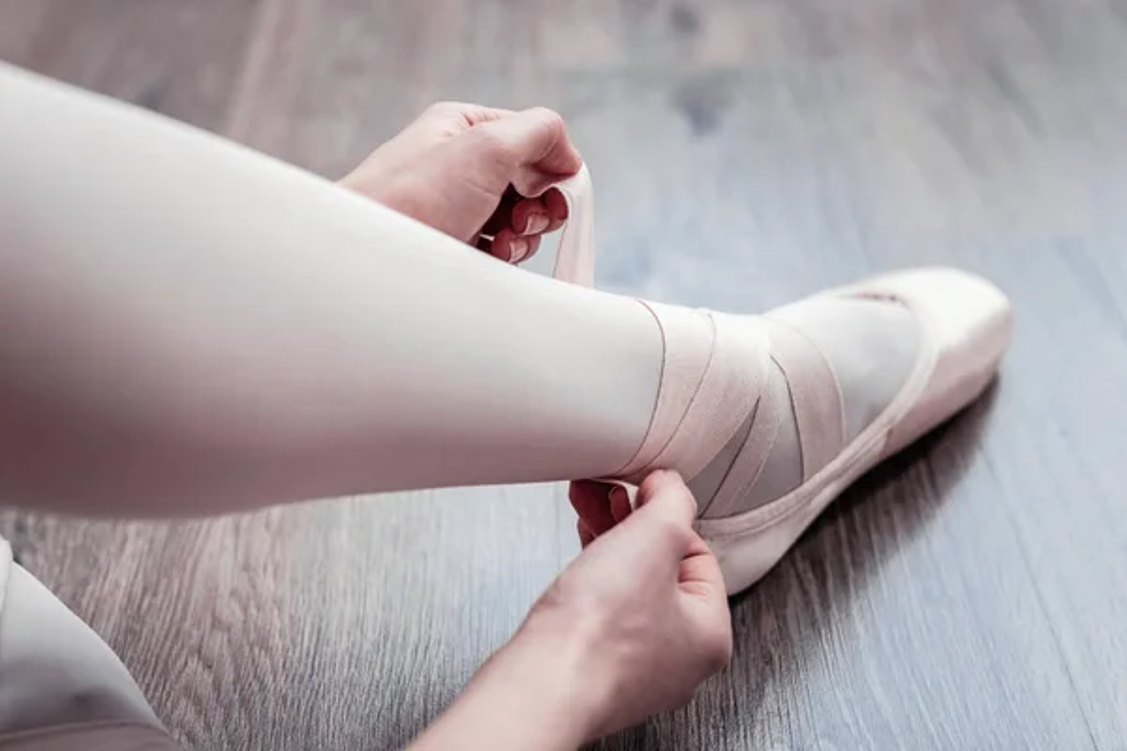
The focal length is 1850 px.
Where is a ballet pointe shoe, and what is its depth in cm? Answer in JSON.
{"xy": [797, 393], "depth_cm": 96.7}
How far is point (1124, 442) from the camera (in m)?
1.044
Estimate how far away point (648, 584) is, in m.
0.800
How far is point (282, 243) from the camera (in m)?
0.705
